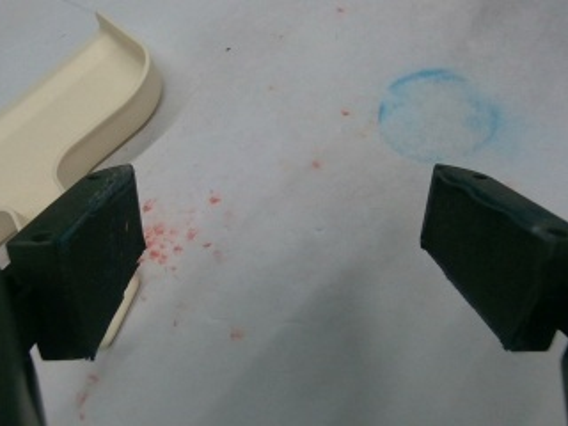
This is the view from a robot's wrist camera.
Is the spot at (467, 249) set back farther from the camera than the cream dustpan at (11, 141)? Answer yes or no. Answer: No
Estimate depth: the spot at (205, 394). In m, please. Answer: 0.13 m or so.
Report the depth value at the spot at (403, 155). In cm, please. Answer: 16 cm, roughly.
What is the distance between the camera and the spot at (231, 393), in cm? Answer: Estimated at 13 cm.
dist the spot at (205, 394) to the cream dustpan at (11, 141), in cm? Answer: Best guess: 19 cm.
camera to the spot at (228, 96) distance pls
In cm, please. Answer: Roughly 19 cm from the viewpoint.
